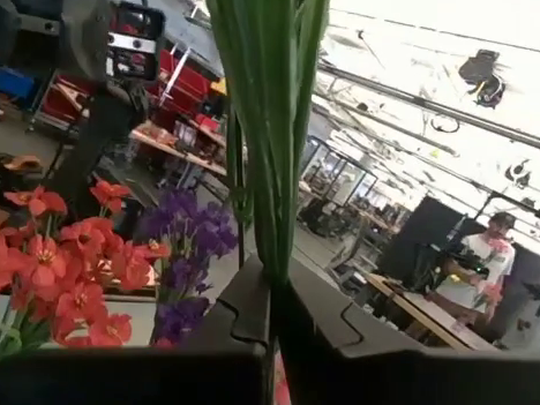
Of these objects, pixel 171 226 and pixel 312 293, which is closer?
pixel 312 293

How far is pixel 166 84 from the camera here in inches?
167.38

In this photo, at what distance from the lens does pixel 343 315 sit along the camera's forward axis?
70 millimetres

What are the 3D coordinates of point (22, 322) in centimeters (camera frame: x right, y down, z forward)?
(-18.8, 9.1, 26.5)

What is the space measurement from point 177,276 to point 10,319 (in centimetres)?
15.4

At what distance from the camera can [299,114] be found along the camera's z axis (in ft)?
0.28

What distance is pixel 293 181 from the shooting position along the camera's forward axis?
9.0 centimetres

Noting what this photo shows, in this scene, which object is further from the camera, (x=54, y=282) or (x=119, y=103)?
(x=119, y=103)

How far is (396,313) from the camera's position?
2.52 m

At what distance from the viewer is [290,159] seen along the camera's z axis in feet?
0.29

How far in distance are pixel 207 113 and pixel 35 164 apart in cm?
293.2

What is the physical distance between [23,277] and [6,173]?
5.430 feet

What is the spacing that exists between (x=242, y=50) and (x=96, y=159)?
1.923ft

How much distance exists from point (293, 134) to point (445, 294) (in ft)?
10.61

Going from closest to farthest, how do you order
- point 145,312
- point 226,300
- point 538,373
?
point 538,373, point 226,300, point 145,312

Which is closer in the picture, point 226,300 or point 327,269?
point 226,300

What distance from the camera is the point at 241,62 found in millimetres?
80

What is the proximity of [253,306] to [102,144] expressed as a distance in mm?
599

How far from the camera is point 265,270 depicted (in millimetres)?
91

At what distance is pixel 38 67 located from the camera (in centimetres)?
23.6

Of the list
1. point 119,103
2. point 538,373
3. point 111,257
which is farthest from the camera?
point 119,103

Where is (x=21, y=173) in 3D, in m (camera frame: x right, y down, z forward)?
(-1.124, -0.131, 1.581)

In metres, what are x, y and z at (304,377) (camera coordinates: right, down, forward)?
(0.006, 0.034, 0.073)
